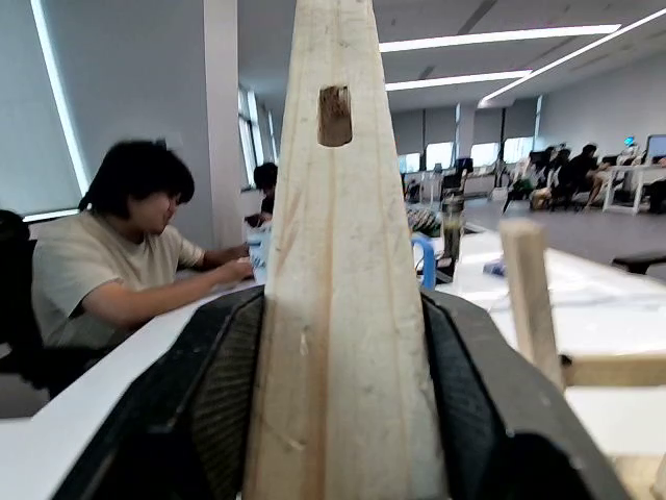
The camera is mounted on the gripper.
Of the two, the spot at pixel (x=317, y=22) and the spot at pixel (x=301, y=145), the one nearest the camera is the spot at pixel (x=301, y=145).
Seen from the camera, the spot at pixel (x=366, y=175) lies at a depth of 9.6 cm.
The spot at pixel (x=270, y=439) lies at roughly 6.7 cm from the camera.
The camera sees the spot at pixel (x=408, y=338) at a depth of 7.3 cm.
As for the spot at pixel (x=120, y=226) and the spot at pixel (x=285, y=248), the farther away is the spot at pixel (x=120, y=226).
